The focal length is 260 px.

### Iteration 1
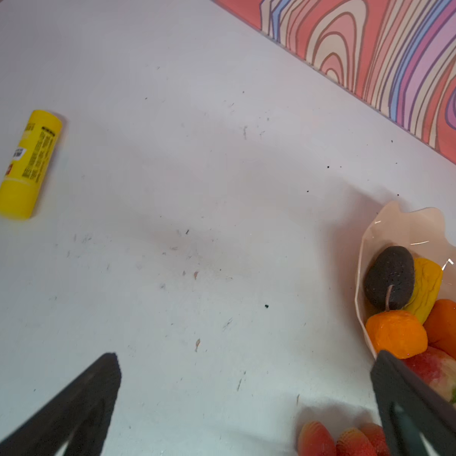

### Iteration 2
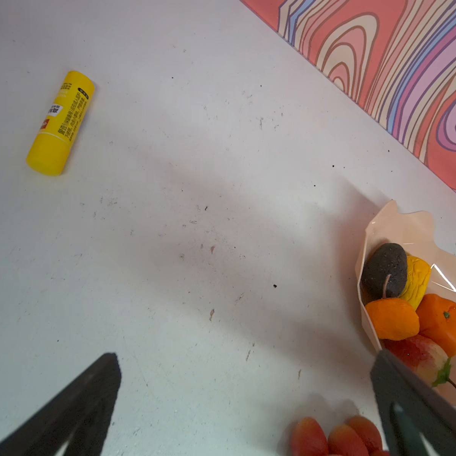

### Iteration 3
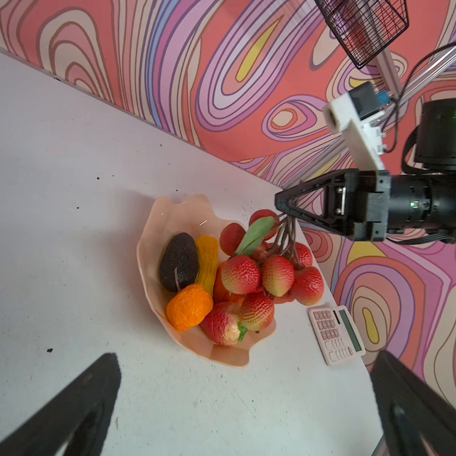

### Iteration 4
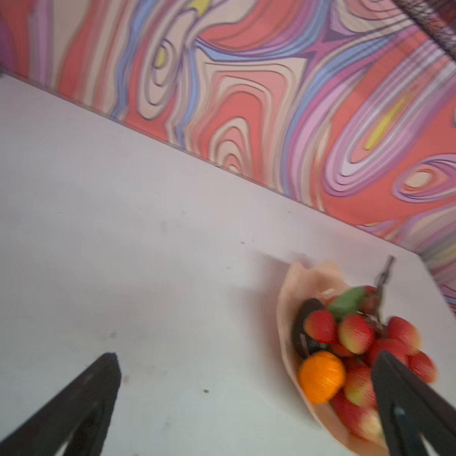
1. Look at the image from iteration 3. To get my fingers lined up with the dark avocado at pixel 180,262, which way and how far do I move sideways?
79 mm left
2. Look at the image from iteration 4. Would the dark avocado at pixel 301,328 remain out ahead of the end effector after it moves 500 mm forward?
No
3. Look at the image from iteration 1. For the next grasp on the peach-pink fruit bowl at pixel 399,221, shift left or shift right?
Right
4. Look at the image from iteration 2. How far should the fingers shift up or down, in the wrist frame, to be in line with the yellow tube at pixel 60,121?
63 mm up
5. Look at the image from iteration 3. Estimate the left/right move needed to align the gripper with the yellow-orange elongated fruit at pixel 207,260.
48 mm left
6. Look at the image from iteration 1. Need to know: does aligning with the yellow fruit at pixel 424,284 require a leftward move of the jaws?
No
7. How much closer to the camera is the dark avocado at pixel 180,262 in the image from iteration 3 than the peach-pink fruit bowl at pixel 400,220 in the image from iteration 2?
54 mm
